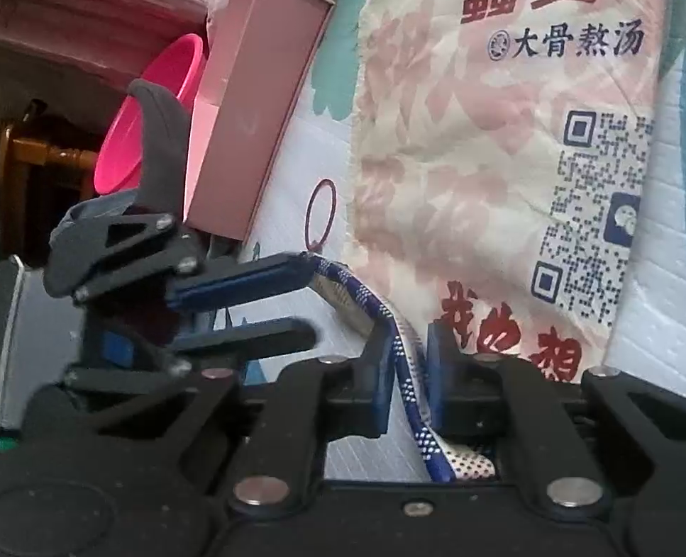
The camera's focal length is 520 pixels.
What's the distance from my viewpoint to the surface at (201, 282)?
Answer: 18.6 cm
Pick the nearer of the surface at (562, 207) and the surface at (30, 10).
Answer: the surface at (562, 207)
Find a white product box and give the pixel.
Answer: not in frame
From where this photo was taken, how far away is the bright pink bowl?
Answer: 93.4 cm
